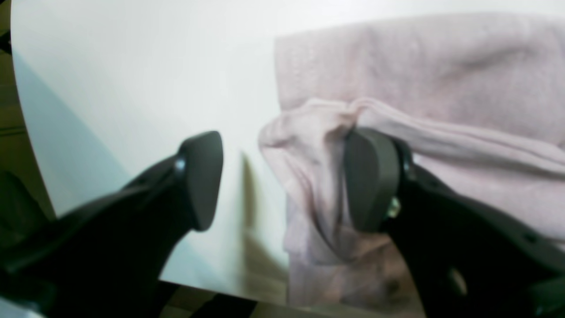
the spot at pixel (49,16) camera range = 0.142 m
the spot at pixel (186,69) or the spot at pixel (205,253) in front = The spot at pixel (186,69)
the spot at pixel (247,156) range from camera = 0.128 m
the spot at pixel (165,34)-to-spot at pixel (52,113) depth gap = 0.048 m
